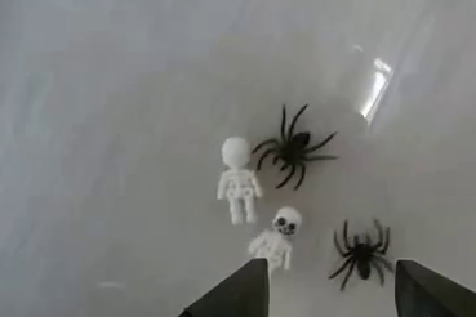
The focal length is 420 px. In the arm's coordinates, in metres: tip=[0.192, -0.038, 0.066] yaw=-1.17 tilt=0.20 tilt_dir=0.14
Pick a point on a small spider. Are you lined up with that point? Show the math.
Small spider: pixel (364, 253)
Spot straight below the gripper: (310, 222)
Error right in the picture ≈ 0.023 m
Error up in the picture ≈ -0.014 m
Picture right, in the arm's axes = (cos(yaw), sin(yaw)) = (cos(-1.17), sin(-1.17)) = (0.390, -0.921)
Picture up, in the arm's axes = (-sin(yaw), cos(yaw)) = (0.921, 0.390)
Move = error right × picture right + error up × picture up = 0.023 × (0.390, -0.921) + (-0.014) × (0.921, 0.390) = (-0.004, -0.027) m
Goal = tip + move = (0.192, -0.038) + (-0.004, -0.027) = (0.188, -0.065) m
Length of the move = √((-0.004)² + (-0.027)²) = 0.027 m
Lined up (within 0.02 m)? 0.027 ≥ 0.02, so no
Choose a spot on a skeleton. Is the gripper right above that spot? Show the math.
Skeleton: pixel (238, 187)
Spot straight below the gripper: (310, 222)
Error right in the picture ≈ -0.030 m
Error up in the picture ≈ 0.016 m
Picture right, in the arm's axes = (cos(yaw), sin(yaw)) = (cos(-1.17), sin(-1.17)) = (0.390, -0.921)
Picture up, in the arm's axes = (-sin(yaw), cos(yaw)) = (0.921, 0.390)
Move = error right × picture right + error up × picture up = -0.030 × (0.390, -0.921) + 0.016 × (0.921, 0.390) = (0.003, 0.034) m
Goal = tip + move = (0.192, -0.038) + (0.003, 0.034) = (0.195, -0.004) m
Length of the move = √(0.003² + 0.034²) = 0.034 m
Lined up (within 0.02 m)? 0.034 ≥ 0.02, so no
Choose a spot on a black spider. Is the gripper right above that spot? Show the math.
Black spider: pixel (289, 148)
Spot straight below the gripper: (310, 222)
Error right in the picture ≈ -0.009 m
Error up in the picture ≈ 0.032 m
Picture right, in the arm's axes = (cos(yaw), sin(yaw)) = (cos(-1.17), sin(-1.17)) = (0.390, -0.921)
Picture up, in the arm's axes = (-sin(yaw), cos(yaw)) = (0.921, 0.390)
Move = error right × picture right + error up × picture up = -0.009 × (0.390, -0.921) + 0.032 × (0.921, 0.390) = (0.026, 0.021) m
Goal = tip + move = (0.192, -0.038) + (0.026, 0.021) = (0.218, -0.017) m
Length of the move = √(0.026² + 0.021²) = 0.033 m
Lined up (within 0.02 m)? 0.033 ≥ 0.02, so no
